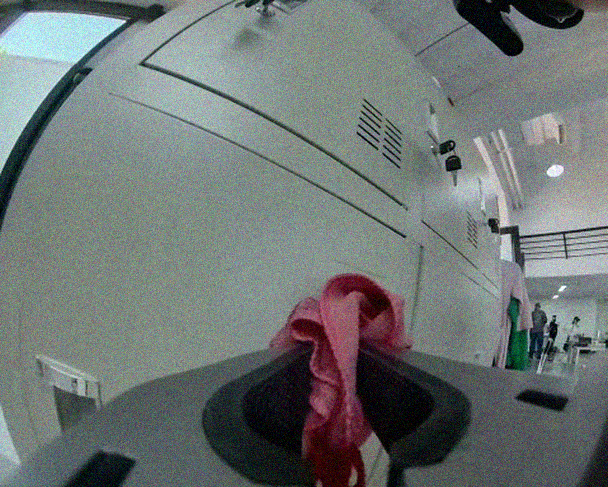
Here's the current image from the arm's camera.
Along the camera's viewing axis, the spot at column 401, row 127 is twenty centimetres out.
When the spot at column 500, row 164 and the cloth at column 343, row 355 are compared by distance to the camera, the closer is the cloth at column 343, row 355.
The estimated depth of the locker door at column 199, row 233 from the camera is ten centimetres.
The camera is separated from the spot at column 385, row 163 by eighteen centimetres.
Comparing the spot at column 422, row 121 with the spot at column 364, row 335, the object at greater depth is the spot at column 422, row 121.
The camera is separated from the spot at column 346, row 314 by ten centimetres.
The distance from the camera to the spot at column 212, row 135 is ten centimetres.
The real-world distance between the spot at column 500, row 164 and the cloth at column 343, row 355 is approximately five hundred forty-two centimetres.
